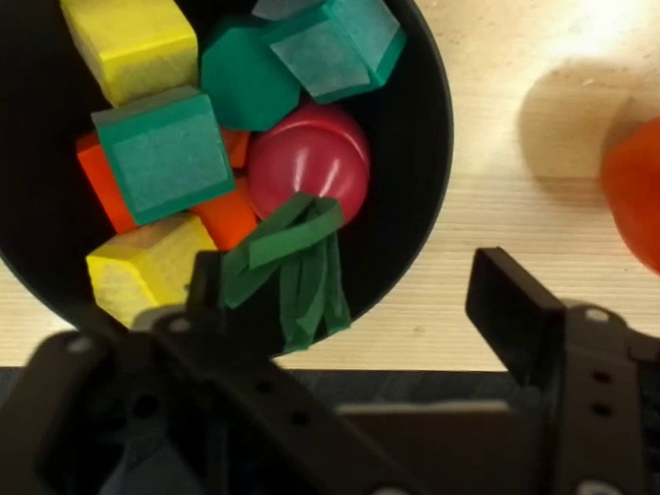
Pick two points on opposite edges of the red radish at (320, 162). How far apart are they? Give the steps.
Actual size: about 4.9 cm
Opposite edges: (247, 158), (370, 165)
Size in pixels = sqrt((370 - 247)^2 + (165 - 158)^2) = 123 px
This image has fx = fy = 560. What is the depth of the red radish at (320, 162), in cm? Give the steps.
Depth = focal length * actual size / size in pixels = 560 * 4.9 / 123 = 22.3 cm
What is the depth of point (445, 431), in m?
0.089
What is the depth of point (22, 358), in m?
0.318
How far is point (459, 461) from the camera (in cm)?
8.3
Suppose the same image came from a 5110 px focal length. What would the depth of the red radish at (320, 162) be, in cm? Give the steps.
Depth = focal length * actual size / size in pixels = 5110 * 4.9 / 123 = 203.6 cm
